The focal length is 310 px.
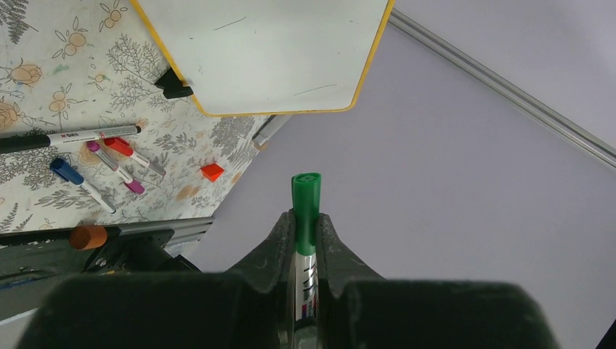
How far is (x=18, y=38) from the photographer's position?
0.212 metres

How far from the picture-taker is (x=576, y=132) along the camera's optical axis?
2.505 ft

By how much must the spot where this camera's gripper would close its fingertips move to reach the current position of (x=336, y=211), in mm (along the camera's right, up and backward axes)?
(75, -72, -687)

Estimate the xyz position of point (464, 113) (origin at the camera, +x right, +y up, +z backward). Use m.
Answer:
(0.410, 0.169, -0.821)

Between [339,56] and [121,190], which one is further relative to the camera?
[121,190]

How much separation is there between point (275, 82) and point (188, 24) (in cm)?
12.1

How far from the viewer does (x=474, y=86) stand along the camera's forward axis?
823 mm

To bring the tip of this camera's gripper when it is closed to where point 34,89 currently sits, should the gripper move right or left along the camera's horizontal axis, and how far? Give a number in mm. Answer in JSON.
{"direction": "left", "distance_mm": 212}

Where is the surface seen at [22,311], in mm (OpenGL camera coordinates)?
(-364, -169, -393)

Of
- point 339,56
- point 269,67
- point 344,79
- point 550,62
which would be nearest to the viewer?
point 339,56

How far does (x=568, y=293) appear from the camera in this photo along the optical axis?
0.770 m

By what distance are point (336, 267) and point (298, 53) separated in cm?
27.9

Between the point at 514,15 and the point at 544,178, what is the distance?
0.416 m

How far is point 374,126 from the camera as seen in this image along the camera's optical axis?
2.759 ft

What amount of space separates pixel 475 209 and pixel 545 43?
39.9 cm

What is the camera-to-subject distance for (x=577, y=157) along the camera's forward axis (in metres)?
0.784

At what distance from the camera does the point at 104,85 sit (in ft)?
0.958

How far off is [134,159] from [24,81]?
0.527 feet

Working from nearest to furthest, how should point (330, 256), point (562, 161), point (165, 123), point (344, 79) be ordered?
point (330, 256)
point (344, 79)
point (165, 123)
point (562, 161)

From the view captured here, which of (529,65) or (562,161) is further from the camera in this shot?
(562,161)

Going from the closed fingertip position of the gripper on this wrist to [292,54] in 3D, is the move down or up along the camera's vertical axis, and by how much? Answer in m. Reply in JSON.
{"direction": "up", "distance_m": 0.143}

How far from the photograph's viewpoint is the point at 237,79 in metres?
0.354

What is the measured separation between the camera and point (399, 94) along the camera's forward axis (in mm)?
840

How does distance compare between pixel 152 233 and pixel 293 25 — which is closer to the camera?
pixel 293 25

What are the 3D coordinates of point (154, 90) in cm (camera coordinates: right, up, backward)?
(-17.6, 9.9, -35.2)

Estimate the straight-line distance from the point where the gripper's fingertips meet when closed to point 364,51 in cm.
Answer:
22.9

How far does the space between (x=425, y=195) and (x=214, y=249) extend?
587 mm
